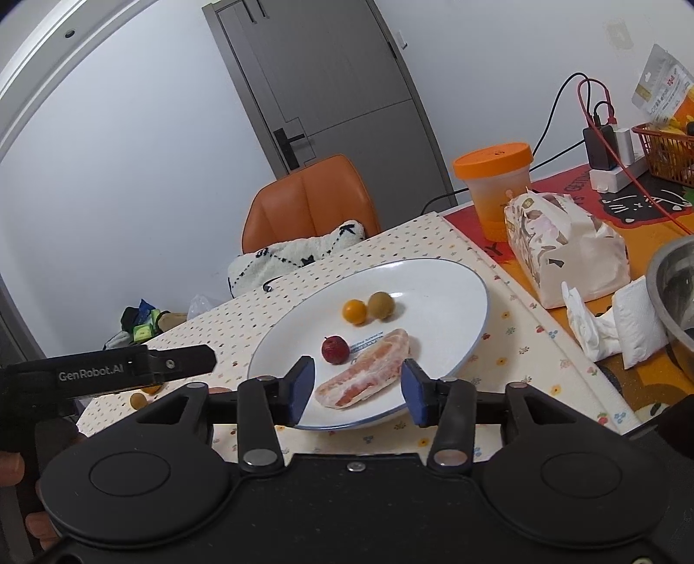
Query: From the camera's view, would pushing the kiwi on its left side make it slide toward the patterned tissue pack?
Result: Yes
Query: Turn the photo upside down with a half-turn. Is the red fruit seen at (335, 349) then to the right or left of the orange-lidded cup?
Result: Right
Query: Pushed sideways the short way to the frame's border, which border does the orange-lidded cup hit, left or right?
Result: Right
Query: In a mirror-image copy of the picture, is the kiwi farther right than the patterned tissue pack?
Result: Yes
